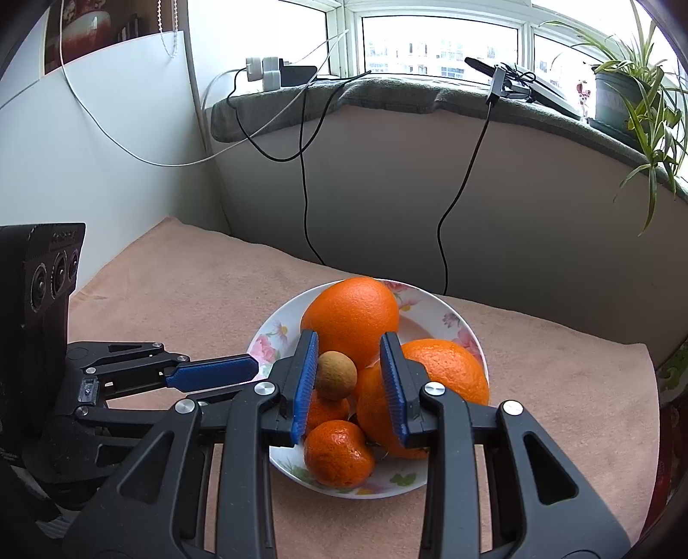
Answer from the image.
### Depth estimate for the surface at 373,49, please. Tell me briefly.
About 813mm.

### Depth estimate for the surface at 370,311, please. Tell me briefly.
About 174mm.

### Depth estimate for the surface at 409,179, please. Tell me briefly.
About 332mm.

